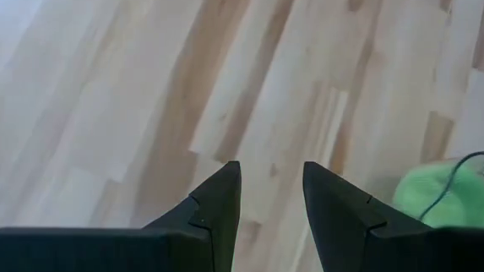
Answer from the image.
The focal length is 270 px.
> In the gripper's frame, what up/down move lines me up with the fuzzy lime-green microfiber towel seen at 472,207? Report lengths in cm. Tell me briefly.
It's 7.1 cm down in the gripper's frame.
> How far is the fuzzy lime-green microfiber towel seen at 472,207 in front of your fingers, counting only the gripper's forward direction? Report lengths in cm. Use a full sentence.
For the fingertips to be even with the fuzzy lime-green microfiber towel seen at 472,207, the arm must advance 7.6 cm.
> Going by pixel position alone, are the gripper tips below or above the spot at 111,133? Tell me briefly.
The gripper tips appear below the spot at 111,133 in the photo.
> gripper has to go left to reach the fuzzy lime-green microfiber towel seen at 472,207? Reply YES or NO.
NO
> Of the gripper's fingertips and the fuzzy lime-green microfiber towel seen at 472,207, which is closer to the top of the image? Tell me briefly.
The gripper's fingertips are nearer the top of the image than the fuzzy lime-green microfiber towel seen at 472,207.
